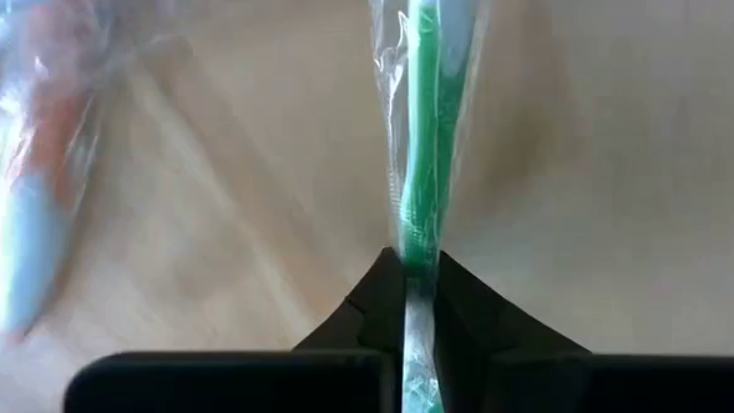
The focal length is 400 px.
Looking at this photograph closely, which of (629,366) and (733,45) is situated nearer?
(629,366)

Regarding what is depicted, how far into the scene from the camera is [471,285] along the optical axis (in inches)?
3.24

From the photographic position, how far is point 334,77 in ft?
0.321

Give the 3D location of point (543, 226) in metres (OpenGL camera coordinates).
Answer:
(0.050, -0.006, -0.113)

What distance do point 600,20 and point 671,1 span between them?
16 millimetres

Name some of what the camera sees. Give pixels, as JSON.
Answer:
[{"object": "green wrapped toothbrush", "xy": [423, 164]}]

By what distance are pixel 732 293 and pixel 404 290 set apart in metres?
0.110

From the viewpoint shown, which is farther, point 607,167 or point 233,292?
point 233,292

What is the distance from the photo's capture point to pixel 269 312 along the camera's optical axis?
12.8cm

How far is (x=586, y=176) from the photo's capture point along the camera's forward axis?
10.6cm

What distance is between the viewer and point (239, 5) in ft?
0.302

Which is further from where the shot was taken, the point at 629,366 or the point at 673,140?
the point at 673,140

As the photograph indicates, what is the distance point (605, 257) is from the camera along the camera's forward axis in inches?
4.57

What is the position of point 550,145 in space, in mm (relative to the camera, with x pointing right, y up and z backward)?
(48, 16, -103)

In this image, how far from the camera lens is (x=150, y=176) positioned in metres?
0.110

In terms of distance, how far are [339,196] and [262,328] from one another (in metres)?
0.054

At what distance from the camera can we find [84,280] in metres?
0.126
